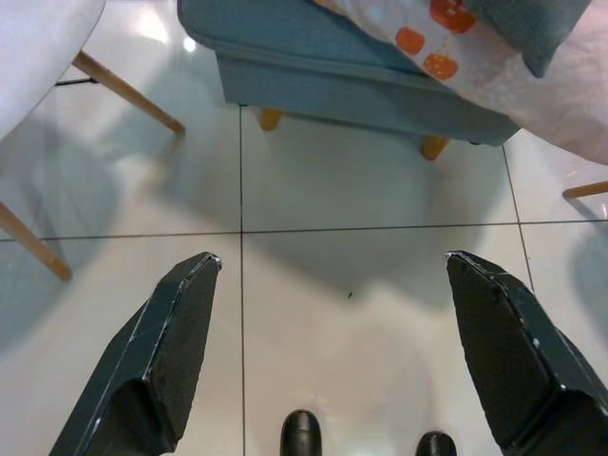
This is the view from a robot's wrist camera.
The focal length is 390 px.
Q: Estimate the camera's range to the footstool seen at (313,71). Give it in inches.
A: 22.9 in
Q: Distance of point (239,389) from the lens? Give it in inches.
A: 29.6 in
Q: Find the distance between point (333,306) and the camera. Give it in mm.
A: 821 mm
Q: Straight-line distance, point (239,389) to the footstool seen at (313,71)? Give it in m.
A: 0.587 m
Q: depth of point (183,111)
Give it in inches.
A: 36.1 in
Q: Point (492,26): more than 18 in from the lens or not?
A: no
